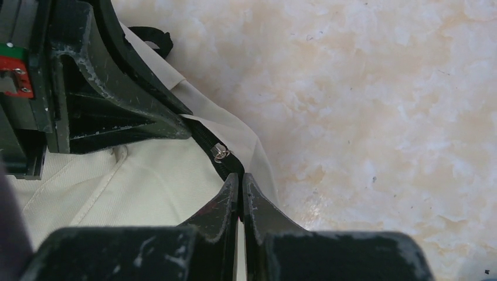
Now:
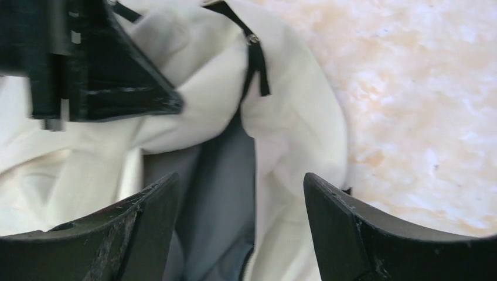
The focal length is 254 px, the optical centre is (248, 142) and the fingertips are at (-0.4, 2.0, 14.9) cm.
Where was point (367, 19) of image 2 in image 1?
[302, 19]
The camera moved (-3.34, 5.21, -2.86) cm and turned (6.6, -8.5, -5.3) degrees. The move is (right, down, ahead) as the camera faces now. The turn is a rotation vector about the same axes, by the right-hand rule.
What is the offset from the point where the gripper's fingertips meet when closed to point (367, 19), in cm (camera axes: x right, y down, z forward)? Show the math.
Match in image 1: (302, 19)
Lens distortion: small
Corrected for the turn = (302, 19) rotated by (-6.6, 8.5, 5.3) degrees = (349, 56)
Parallax in y = 56 − 19 = 37 px
Pixels from centre = 56 − 142 = -86 px
Depth = (focal length × move down − pixels from centre × move ahead) ÷ parallax = (254 × 5.21 − (-86) × (-2.86)) ÷ 37 = (1323.34 − 245.96) ÷ 37 = 1077.38 ÷ 37 = 29.1 cm
Right of the camera ≈ 13.8 cm
Down from the camera ≈ -14.2 cm
Offset = (right, down, depth) − fingertips = (13.8, -14.2, 29.1) − (-0.4, 2.0, 14.9) = (14.2, -16.2, 14.2) cm
Between the fingers? no
